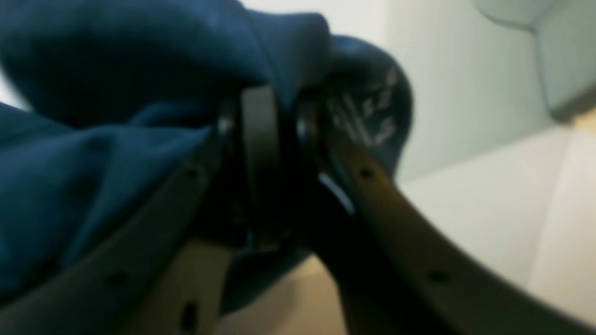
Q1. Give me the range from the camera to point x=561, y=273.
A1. 11.8 inches.

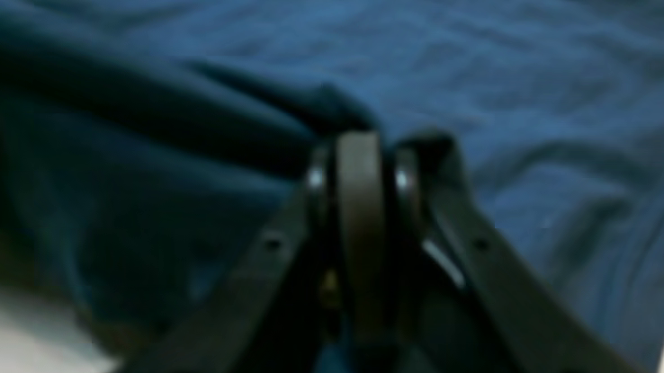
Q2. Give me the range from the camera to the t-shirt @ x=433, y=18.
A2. 10.1 inches.

